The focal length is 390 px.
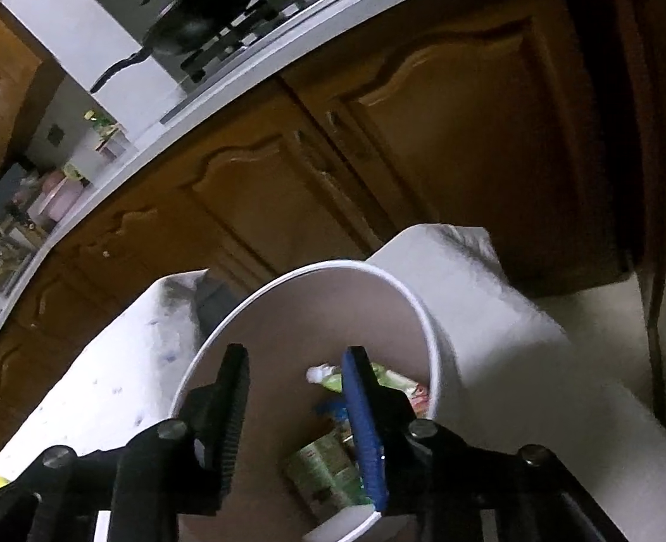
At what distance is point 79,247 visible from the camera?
4.058 feet

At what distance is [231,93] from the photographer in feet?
1.900

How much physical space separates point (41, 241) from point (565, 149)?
2.118 meters

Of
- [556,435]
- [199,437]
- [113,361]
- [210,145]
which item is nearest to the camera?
[199,437]

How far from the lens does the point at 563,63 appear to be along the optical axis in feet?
1.365

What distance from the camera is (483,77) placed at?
0.476m

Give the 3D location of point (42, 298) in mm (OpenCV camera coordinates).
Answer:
(-1183, 127, 1272)

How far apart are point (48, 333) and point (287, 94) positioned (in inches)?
54.56

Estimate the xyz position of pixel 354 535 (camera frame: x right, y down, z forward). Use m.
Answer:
(0.012, 0.108, 0.133)

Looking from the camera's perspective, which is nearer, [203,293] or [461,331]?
[461,331]

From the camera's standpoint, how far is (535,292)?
81.9cm

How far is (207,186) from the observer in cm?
81.1

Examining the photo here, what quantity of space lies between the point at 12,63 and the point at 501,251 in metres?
1.621

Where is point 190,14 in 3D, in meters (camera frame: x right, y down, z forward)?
(-0.298, -0.563, 0.679)

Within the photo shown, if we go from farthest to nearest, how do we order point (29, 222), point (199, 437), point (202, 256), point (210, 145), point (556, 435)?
point (29, 222) > point (202, 256) > point (210, 145) > point (556, 435) > point (199, 437)

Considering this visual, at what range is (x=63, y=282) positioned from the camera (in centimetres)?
135.7

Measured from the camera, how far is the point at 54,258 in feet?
4.400

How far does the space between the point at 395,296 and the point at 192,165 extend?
672 millimetres

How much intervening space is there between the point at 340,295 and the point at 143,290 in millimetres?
1274

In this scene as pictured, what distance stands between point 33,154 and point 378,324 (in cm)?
237.8

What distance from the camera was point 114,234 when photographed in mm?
1083

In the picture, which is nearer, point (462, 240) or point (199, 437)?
point (199, 437)

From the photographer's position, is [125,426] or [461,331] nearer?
[125,426]
